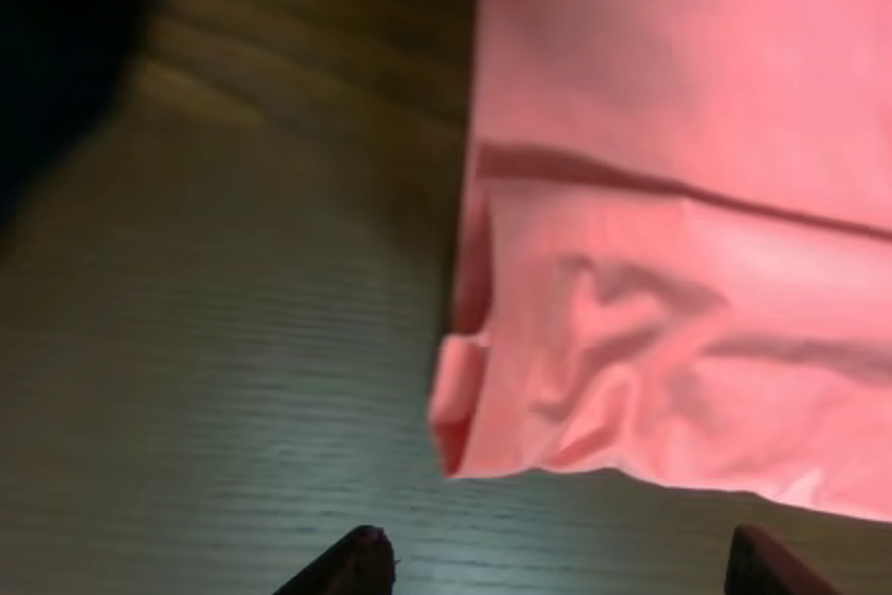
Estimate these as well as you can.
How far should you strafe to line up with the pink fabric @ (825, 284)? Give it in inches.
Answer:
My estimate is 3.9 in to the right.
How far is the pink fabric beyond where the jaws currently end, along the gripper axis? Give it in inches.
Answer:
5.8 in ahead.
